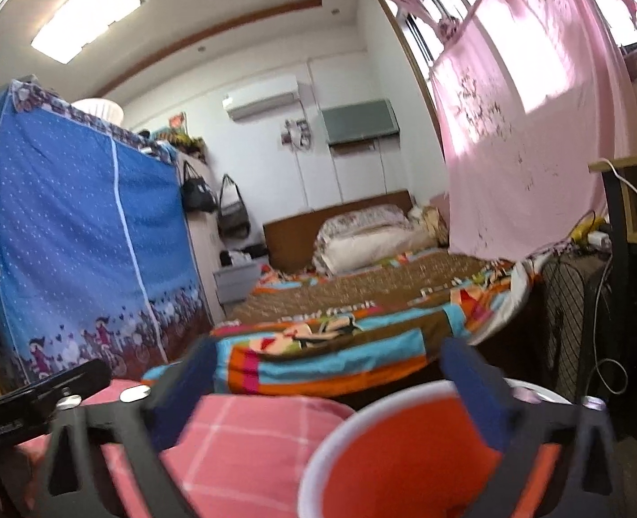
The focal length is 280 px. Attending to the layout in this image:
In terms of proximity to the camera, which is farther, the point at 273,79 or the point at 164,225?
the point at 273,79

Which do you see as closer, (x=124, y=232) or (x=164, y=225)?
(x=124, y=232)

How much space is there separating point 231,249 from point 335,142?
1440mm

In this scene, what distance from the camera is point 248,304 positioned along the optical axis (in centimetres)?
155.4

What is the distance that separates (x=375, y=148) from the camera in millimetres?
2510

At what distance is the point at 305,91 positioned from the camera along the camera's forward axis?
2494 mm

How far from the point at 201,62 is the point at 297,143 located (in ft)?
5.683

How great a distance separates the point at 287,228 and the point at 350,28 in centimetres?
251.9

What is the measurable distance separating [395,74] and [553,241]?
6.350 feet

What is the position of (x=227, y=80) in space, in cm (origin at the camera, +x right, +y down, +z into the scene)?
(-104.8, -200.6, 252.1)

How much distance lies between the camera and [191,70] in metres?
2.529

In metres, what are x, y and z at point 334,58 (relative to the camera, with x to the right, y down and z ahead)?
(0.161, -2.203, 2.443)

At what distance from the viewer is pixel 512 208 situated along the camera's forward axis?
1.025m

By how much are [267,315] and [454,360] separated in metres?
1.186

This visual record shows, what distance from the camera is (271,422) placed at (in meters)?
0.290

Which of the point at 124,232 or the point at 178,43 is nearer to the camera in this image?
the point at 124,232

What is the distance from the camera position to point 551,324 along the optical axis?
1.622 feet

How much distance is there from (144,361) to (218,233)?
1.681 m

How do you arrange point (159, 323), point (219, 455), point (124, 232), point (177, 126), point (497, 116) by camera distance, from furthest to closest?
point (177, 126) → point (159, 323) → point (124, 232) → point (497, 116) → point (219, 455)

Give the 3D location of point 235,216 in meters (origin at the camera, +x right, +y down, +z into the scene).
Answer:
(-0.802, -0.402, 2.544)

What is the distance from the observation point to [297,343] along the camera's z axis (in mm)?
684

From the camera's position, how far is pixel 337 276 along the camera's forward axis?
6.168 feet

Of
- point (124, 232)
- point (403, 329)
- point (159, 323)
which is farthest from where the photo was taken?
point (159, 323)
